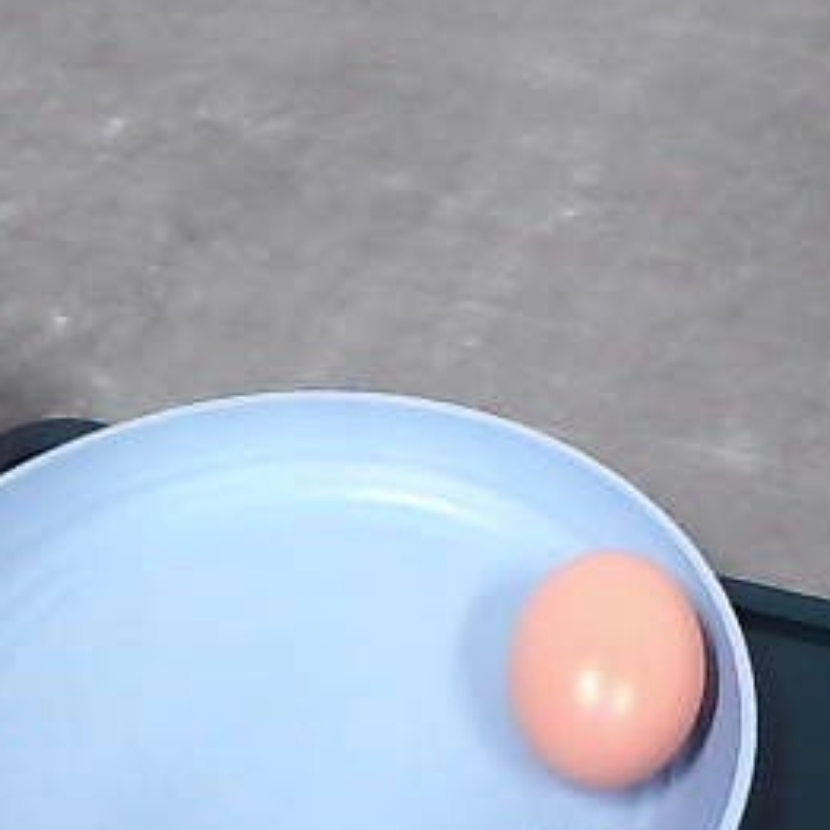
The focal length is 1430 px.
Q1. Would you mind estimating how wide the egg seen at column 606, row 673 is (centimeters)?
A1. 4.1 cm.

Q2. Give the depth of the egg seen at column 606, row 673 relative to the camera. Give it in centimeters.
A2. 29.3 cm.

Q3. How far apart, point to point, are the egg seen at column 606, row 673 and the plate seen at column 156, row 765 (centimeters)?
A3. 10.4 cm.

